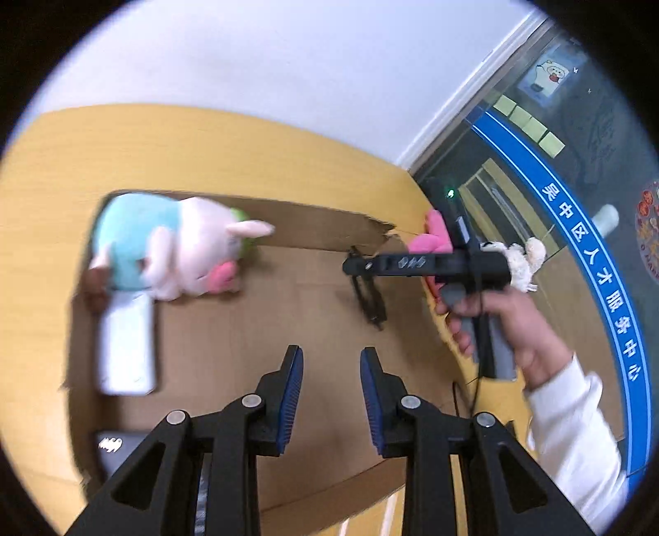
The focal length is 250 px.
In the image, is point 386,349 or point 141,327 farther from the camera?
point 386,349

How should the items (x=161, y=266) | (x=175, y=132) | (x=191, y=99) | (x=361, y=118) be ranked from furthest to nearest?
(x=361, y=118) > (x=191, y=99) > (x=175, y=132) > (x=161, y=266)

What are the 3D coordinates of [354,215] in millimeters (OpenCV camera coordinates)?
(36, -103, 367)

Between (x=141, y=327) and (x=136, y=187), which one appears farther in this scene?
(x=136, y=187)

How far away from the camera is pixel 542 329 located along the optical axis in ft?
0.547

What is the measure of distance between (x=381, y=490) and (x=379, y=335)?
22.9 cm

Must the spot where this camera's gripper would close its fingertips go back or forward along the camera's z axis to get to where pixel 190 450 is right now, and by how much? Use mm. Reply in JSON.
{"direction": "back", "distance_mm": 77}

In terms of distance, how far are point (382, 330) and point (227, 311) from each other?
22.8 cm

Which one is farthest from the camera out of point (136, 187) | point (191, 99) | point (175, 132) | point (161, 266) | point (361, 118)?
point (361, 118)

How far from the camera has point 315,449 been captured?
9.29 inches

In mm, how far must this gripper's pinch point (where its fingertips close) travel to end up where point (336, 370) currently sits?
189

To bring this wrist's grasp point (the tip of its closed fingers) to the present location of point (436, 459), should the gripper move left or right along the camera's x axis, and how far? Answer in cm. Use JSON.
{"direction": "right", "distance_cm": 2.8}

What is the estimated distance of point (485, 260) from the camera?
17.8 centimetres

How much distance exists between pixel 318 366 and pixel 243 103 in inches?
26.44

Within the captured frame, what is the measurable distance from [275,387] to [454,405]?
0.423 m

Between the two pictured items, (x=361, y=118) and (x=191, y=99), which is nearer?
(x=191, y=99)

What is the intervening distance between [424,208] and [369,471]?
30.15 inches

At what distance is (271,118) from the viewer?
0.599 meters

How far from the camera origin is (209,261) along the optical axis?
0.739ft

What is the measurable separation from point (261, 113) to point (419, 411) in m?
0.760

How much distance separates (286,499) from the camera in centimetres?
18.7

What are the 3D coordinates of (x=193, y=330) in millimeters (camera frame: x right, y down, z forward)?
(-146, 49, 239)

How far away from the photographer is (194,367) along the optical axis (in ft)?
0.723

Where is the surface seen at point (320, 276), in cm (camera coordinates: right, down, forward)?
(-1.5, -1.2, 37.3)

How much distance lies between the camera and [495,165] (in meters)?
0.657

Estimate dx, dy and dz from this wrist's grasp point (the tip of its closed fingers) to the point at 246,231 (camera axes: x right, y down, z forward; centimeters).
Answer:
(-8.2, -8.7, 10.7)

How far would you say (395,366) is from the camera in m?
0.355
